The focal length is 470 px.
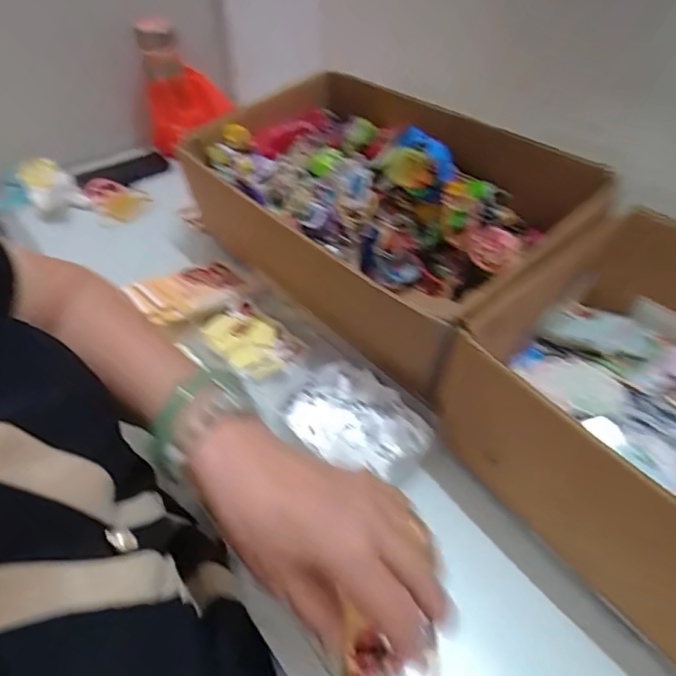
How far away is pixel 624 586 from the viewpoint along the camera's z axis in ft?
1.091

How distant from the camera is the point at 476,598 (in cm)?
40.3

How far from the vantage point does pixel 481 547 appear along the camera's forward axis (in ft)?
1.335

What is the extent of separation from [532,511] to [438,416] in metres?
0.105

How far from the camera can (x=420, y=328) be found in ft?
1.267

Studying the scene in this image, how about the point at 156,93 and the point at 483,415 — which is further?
the point at 156,93

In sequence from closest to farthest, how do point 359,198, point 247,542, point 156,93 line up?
point 247,542 < point 359,198 < point 156,93

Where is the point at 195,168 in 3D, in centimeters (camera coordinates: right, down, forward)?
(-17.2, -20.5, 56.3)

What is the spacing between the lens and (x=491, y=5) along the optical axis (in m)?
0.361

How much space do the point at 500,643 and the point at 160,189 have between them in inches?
30.75

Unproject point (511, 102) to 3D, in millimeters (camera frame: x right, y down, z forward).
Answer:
(172, -234, 464)

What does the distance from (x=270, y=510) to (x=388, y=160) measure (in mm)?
424

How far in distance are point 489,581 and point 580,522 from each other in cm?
11.2

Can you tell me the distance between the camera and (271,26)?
31.75 inches

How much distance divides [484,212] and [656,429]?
0.300 m

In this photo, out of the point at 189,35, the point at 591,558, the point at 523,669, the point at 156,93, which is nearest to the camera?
the point at 591,558

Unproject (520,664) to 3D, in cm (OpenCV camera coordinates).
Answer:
(14.9, 26.7, 38.1)

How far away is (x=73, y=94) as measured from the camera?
0.808m

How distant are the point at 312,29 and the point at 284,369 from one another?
59.4 centimetres

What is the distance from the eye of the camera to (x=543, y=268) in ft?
1.329

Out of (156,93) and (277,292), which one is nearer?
(277,292)

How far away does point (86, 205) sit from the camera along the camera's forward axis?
0.728m

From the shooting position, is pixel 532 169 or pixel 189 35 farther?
pixel 189 35
